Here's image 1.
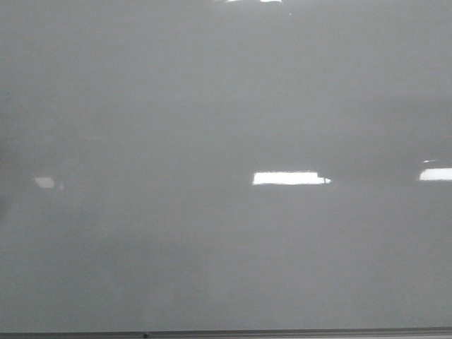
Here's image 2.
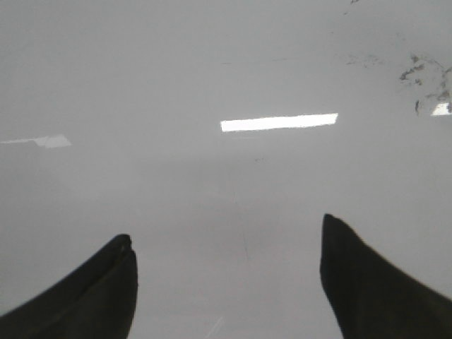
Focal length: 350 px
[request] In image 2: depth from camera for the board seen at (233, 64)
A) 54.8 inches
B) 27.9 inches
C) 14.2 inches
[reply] C) 14.2 inches
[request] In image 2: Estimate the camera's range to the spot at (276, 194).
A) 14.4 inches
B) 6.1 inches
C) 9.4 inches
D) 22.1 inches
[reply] A) 14.4 inches
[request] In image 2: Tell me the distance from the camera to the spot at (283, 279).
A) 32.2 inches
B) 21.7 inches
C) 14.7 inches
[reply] C) 14.7 inches
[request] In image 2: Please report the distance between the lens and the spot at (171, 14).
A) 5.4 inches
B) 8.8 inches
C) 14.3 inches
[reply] C) 14.3 inches
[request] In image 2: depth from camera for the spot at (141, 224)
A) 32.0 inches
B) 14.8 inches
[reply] B) 14.8 inches
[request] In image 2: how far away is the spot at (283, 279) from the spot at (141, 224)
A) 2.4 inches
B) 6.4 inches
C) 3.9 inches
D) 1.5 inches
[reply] B) 6.4 inches
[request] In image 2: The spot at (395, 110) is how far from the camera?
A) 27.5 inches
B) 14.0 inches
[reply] B) 14.0 inches
